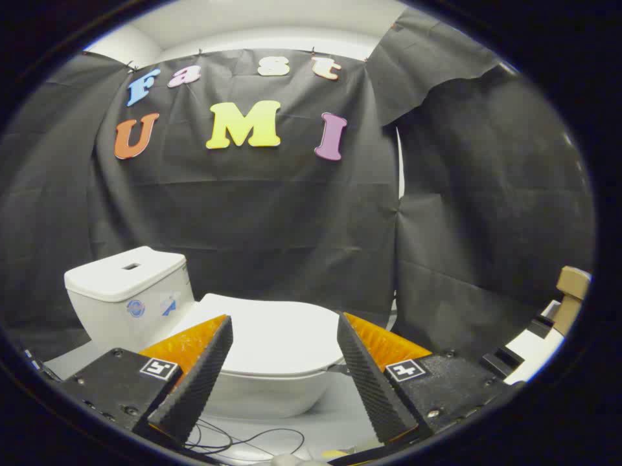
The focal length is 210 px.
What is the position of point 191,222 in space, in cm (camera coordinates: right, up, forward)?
(-65.2, 7.0, 101.1)

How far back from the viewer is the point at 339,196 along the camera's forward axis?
1.14 m

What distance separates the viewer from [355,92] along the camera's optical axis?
3.301 ft

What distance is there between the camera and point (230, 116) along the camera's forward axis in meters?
0.93

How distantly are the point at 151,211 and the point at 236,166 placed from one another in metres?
0.59

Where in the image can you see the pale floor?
(332,421)

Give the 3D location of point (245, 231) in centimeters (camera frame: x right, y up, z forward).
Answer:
(-34.7, 1.1, 108.2)

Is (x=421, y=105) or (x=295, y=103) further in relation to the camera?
(x=295, y=103)

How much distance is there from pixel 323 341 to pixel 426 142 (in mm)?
1014

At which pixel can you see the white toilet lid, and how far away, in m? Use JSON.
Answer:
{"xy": [278, 340], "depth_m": 0.423}

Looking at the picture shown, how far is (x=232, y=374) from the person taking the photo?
290mm

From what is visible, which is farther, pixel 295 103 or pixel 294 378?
pixel 295 103

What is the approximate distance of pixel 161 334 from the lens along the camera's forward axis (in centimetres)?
34.4

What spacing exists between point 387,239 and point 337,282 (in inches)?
15.88

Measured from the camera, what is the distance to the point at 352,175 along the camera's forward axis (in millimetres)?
1115

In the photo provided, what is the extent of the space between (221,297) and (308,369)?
42.6cm

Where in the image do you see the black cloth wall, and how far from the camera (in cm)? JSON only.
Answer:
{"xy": [271, 219], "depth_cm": 109.9}

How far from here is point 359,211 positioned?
3.734 ft

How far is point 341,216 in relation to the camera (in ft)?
3.81

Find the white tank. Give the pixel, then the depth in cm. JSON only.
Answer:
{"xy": [129, 301], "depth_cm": 26.4}

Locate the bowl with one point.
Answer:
(269, 395)
